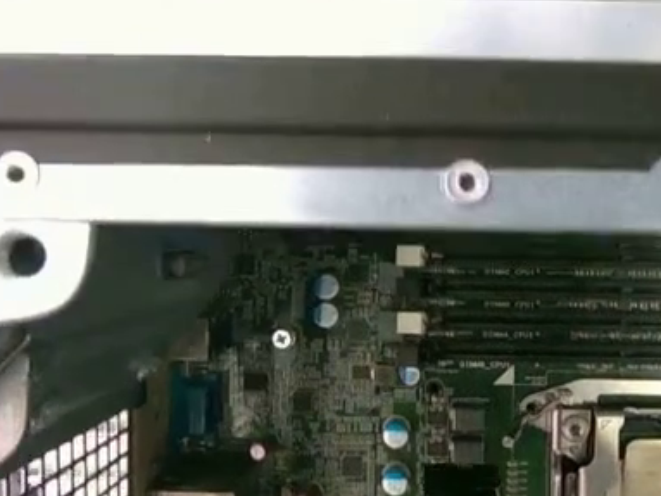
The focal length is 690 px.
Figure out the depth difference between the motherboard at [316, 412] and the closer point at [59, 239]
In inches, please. 5.7 inches more distance.
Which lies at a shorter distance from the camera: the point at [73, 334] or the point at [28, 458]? The point at [73, 334], I think.
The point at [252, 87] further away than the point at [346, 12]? no
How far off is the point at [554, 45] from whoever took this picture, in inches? 9.4 inches from the camera.
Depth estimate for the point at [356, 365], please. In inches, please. The depth is 8.8 inches.
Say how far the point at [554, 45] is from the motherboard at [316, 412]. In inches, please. It's about 6.0 inches.
